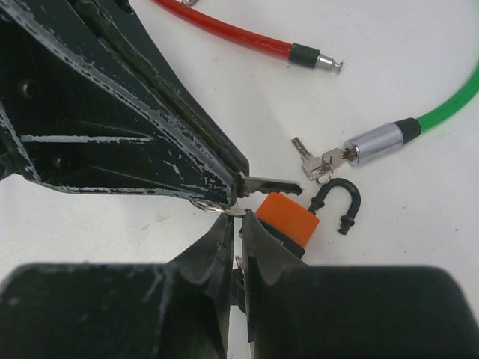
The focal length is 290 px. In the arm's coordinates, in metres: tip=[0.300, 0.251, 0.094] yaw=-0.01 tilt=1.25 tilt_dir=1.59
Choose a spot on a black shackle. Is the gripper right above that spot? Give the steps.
Black shackle: at (337, 182)
Spot straight below the gripper: (237, 216)
Error right in the image ≈ 0.070 m
Error up in the image ≈ 0.044 m
Image right, in the arm's axes = (cos(yaw), sin(yaw)) = (cos(-0.01), sin(-0.01)) = (1.000, -0.010)
Image up, in the arm's axes = (-sin(yaw), cos(yaw)) = (0.010, 1.000)
Move = error right × image right + error up × image up = 0.070 × (1.000, -0.010) + 0.044 × (0.010, 1.000) = (0.070, 0.043) m
Target = tip + move = (0.300, 0.251) + (0.070, 0.043) = (0.370, 0.294) m
Distance to move = √(0.070² + 0.043²) = 0.082 m
Lined up (within 0.02 m)? 0.082 ≥ 0.02, so no
